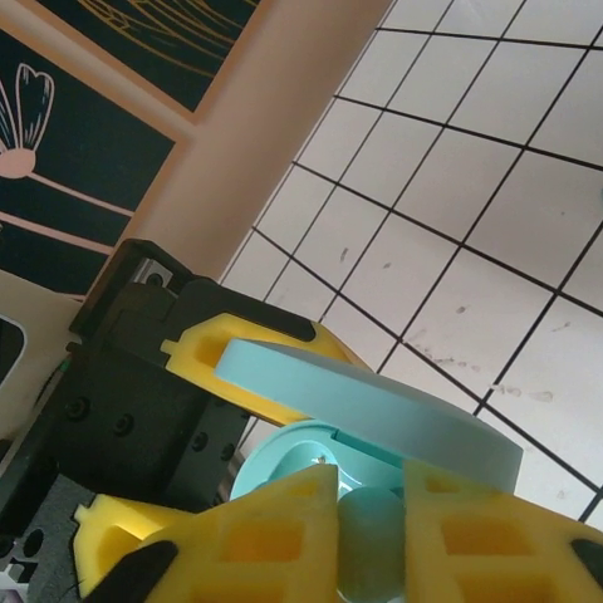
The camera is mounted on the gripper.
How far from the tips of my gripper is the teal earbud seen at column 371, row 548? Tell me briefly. roughly 1.8cm
